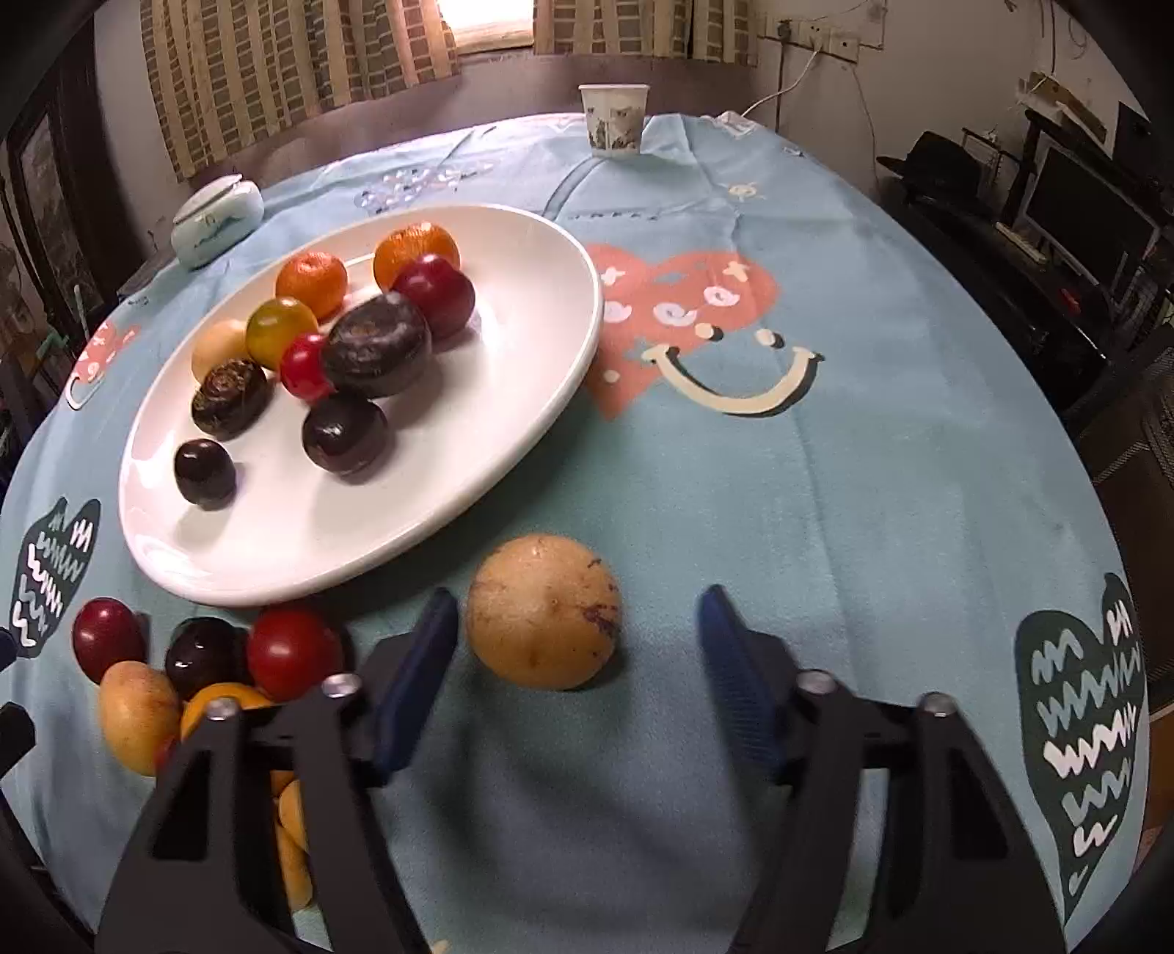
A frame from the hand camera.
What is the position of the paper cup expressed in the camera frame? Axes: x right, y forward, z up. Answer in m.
0.032, 0.329, 0.364
